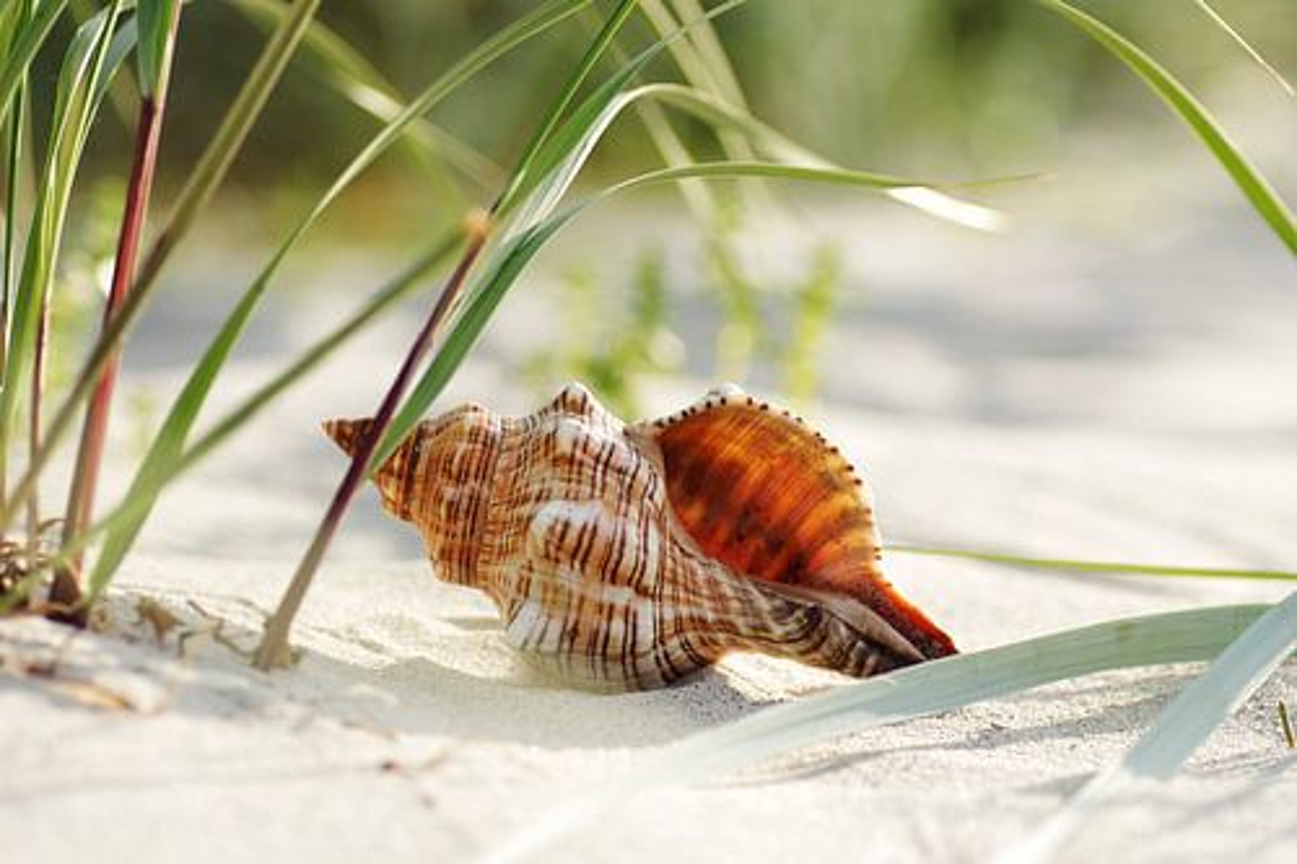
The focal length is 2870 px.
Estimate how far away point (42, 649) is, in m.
0.411
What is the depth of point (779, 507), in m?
0.494
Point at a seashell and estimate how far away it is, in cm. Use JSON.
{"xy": [657, 535], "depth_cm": 47.3}
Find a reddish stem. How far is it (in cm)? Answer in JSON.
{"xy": [110, 312], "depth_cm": 44.3}
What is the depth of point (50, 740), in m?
0.390
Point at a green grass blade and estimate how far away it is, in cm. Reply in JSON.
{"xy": [901, 707], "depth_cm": 43.0}
